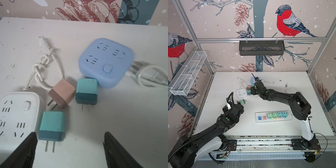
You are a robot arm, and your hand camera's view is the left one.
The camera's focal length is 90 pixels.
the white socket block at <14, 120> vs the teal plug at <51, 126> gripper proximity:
The teal plug
